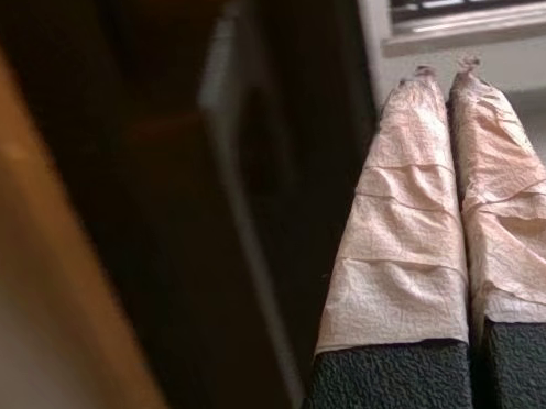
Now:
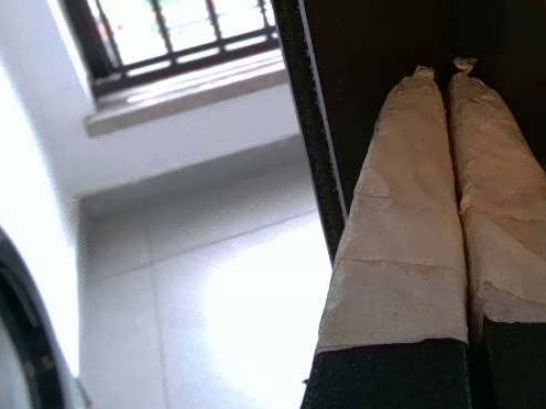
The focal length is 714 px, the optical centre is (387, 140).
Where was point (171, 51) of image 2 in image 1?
out of view
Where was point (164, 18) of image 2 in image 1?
out of view
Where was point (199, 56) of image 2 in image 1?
out of view
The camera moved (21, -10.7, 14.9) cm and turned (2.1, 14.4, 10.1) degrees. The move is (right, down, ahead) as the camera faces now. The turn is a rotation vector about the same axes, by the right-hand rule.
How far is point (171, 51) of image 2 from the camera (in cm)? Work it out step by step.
In image 1: out of view, so can't triangulate
Depth ≈ 187.9 cm
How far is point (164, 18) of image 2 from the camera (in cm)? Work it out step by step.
In image 1: out of view, so can't triangulate
Depth ≈ 183.9 cm
